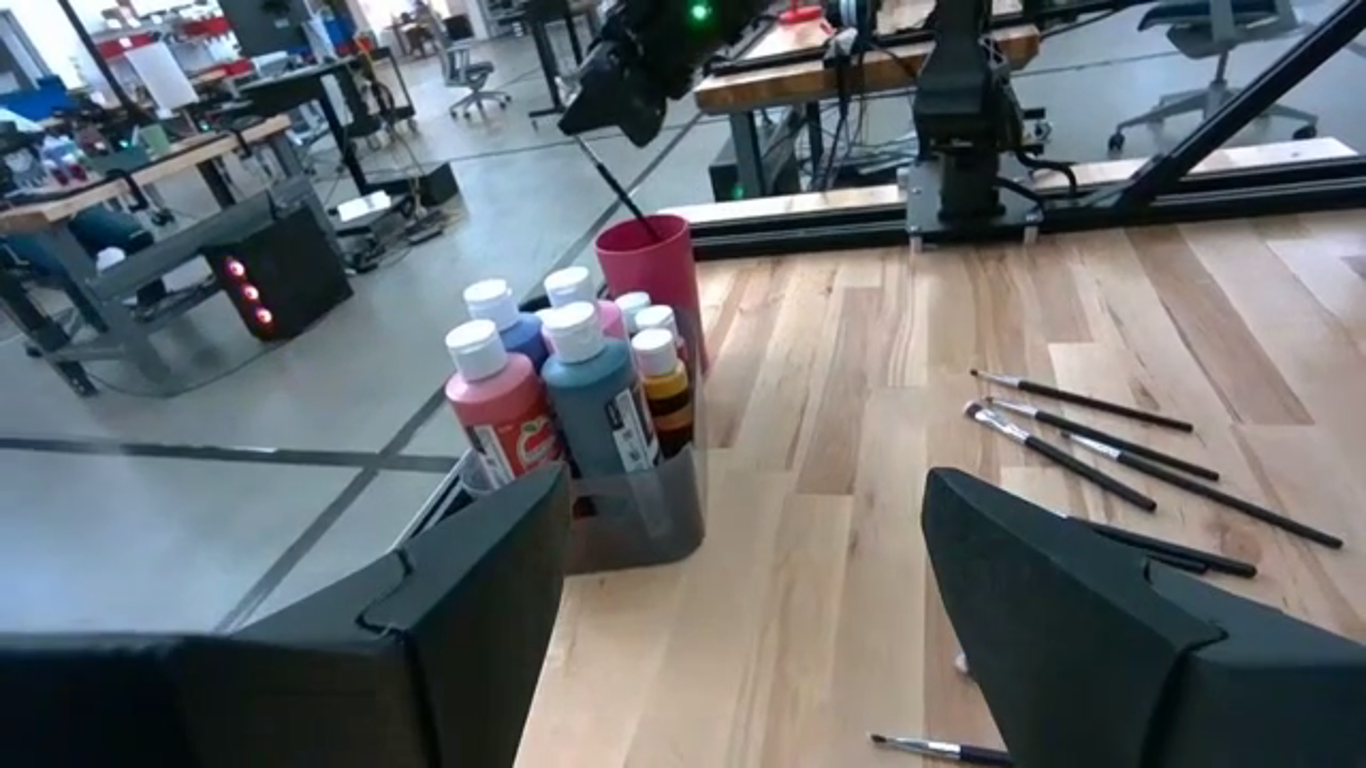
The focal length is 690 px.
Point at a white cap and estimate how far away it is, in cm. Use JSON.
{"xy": [472, 342], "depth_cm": 36.1}
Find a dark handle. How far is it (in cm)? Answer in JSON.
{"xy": [1036, 444], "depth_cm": 43.9}
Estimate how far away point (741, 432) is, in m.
0.523
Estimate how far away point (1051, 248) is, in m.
0.655
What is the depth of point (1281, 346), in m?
0.471
